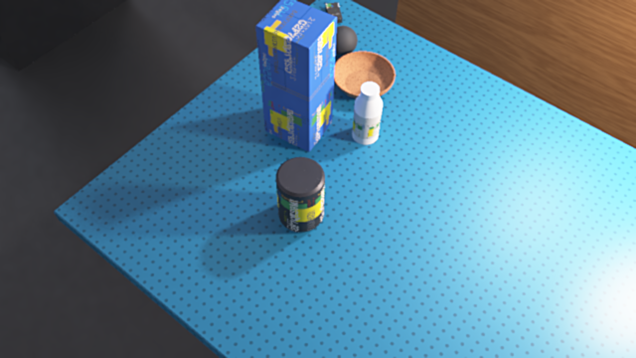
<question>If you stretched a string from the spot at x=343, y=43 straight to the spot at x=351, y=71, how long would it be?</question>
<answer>55 mm</answer>
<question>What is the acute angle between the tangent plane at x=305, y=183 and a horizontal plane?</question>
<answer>0°</answer>
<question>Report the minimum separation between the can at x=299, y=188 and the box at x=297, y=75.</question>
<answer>91 mm</answer>
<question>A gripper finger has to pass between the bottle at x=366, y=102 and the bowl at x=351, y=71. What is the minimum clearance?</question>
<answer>39 mm</answer>
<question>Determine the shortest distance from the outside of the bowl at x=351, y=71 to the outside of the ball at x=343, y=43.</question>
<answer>13 mm</answer>
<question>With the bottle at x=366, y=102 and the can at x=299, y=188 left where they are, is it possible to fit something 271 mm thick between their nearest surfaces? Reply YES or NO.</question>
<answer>NO</answer>
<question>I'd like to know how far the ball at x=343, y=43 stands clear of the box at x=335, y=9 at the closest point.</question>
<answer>56 mm</answer>
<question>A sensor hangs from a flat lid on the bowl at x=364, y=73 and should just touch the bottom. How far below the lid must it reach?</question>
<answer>27 mm</answer>
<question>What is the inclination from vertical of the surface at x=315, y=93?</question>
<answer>0°</answer>
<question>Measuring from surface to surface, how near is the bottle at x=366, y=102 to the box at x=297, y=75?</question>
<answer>41 mm</answer>
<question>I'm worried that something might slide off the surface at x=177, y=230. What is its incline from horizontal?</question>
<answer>0°</answer>
